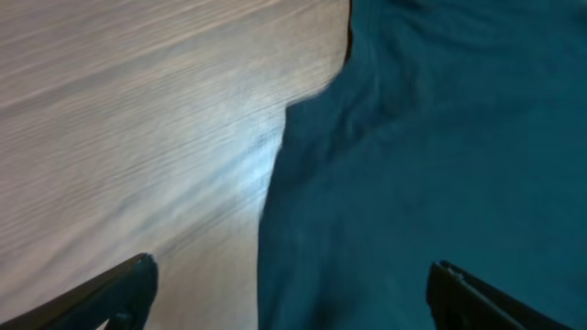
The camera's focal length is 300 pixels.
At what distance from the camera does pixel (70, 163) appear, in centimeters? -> approximately 20.1 cm
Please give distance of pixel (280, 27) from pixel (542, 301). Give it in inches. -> approximately 11.9 in
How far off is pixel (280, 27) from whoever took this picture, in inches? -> approximately 9.6 in
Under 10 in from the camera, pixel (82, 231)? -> yes
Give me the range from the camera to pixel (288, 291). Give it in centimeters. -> approximately 20.5 cm
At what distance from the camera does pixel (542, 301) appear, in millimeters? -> approximately 231 mm
